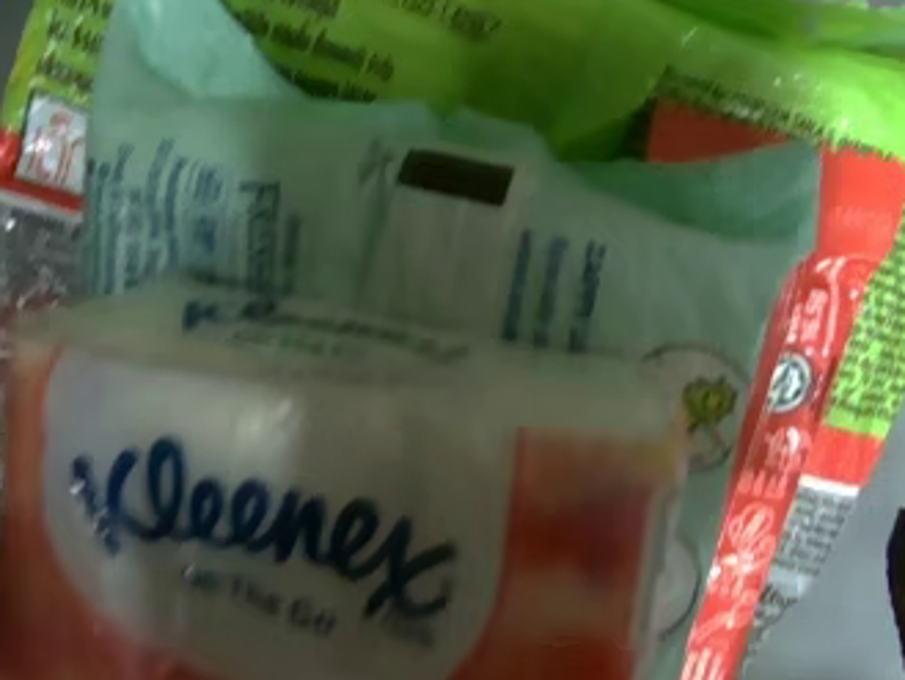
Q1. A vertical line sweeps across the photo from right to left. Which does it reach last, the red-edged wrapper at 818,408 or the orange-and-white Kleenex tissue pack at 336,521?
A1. The orange-and-white Kleenex tissue pack.

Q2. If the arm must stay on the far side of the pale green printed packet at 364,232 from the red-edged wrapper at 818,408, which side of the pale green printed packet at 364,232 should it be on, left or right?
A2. Left.

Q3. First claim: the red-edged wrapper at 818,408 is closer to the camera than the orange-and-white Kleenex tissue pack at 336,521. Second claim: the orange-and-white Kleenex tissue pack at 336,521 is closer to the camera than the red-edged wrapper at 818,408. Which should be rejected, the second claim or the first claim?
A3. The first claim.

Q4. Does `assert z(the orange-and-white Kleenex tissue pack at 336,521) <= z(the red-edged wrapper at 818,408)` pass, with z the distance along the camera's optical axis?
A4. Yes.

